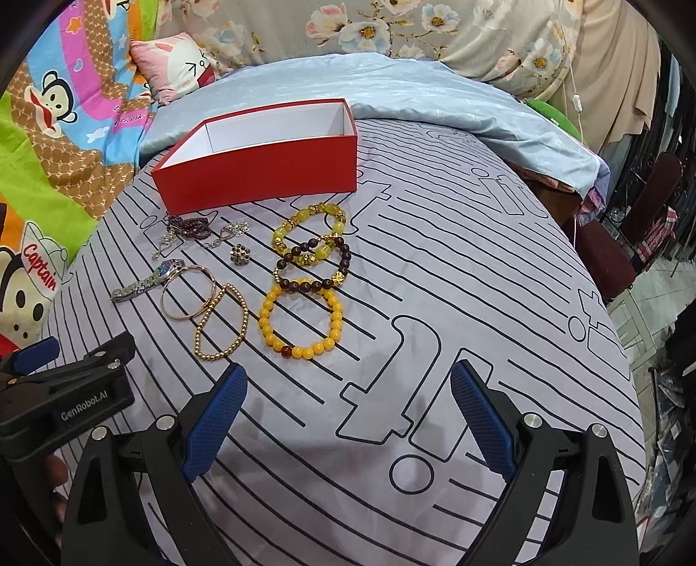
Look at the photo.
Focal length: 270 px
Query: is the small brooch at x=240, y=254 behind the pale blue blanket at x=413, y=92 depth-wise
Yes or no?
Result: No
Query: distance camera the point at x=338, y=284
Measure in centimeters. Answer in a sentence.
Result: The depth of the point at x=338, y=284 is 20 centimeters.
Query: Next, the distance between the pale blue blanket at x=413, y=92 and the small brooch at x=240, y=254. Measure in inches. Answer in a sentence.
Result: The direct distance between the pale blue blanket at x=413, y=92 and the small brooch at x=240, y=254 works out to 23 inches.
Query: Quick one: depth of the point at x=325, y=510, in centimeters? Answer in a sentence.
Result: Looking through the camera, the point at x=325, y=510 is about 11 centimeters away.
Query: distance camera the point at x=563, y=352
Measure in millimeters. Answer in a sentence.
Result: The z-distance from the camera to the point at x=563, y=352 is 165 millimeters.
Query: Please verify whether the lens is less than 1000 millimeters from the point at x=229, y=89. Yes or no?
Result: Yes
